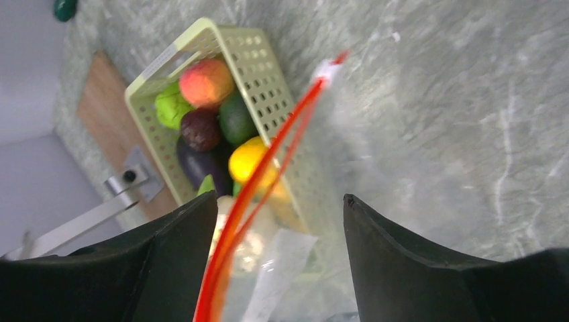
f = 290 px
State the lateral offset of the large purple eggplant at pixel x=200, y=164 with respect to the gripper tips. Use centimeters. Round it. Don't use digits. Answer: left: eleven centimetres
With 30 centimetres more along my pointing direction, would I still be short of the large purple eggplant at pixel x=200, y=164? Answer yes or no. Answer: no
